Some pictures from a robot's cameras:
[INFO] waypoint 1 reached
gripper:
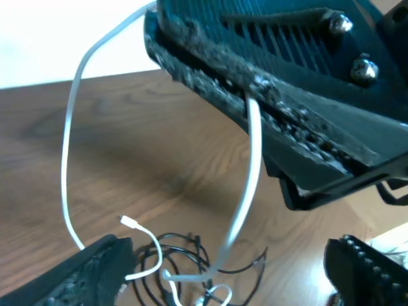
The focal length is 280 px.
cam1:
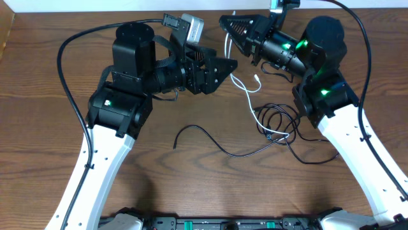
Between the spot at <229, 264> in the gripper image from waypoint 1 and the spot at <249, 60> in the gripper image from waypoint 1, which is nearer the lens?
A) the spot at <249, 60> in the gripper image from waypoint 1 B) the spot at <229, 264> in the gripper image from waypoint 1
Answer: A
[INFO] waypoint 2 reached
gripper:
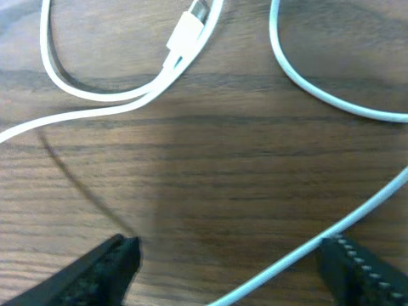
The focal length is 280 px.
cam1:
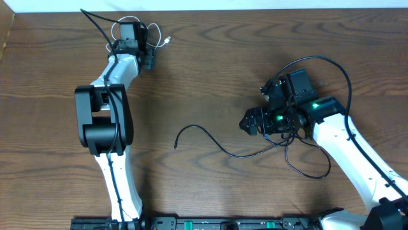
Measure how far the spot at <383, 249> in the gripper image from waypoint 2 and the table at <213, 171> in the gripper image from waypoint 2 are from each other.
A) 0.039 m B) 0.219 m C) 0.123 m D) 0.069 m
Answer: D
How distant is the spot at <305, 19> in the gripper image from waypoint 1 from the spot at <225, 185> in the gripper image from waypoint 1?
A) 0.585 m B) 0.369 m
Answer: A
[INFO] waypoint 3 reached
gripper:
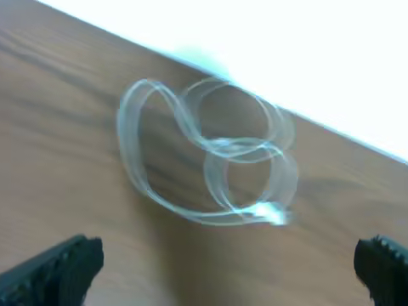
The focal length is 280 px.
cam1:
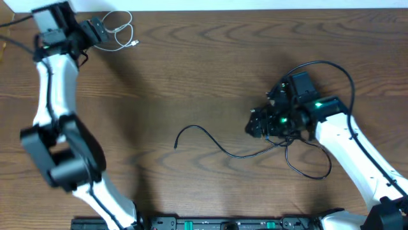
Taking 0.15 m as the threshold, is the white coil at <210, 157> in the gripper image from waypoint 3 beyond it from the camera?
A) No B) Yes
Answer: B
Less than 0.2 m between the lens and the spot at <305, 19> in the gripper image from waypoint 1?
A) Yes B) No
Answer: A
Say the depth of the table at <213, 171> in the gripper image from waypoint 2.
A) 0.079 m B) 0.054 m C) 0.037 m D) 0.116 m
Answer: D
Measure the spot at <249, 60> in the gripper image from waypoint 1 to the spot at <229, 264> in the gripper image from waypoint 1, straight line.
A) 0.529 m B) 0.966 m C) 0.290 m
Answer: A
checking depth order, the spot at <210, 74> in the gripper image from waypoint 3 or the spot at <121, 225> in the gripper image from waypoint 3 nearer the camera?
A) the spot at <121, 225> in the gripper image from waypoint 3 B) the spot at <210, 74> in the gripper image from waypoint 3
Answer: A
